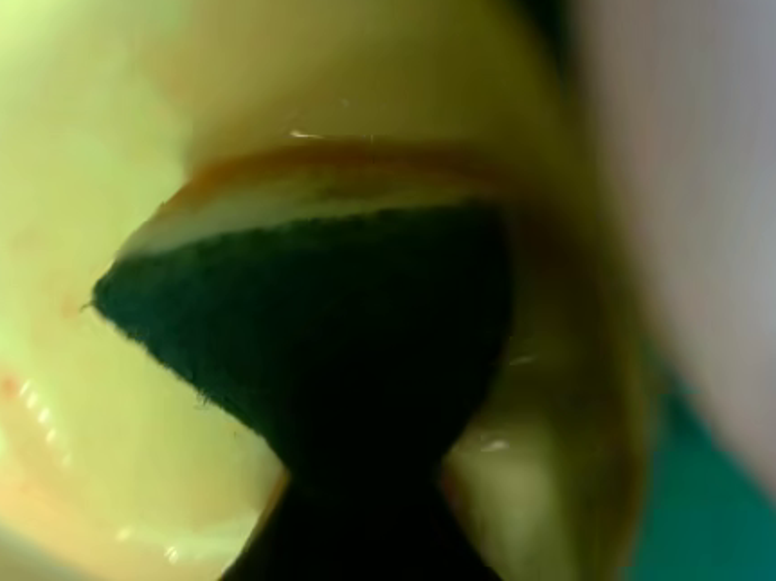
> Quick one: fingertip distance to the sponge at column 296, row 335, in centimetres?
3.7 centimetres.
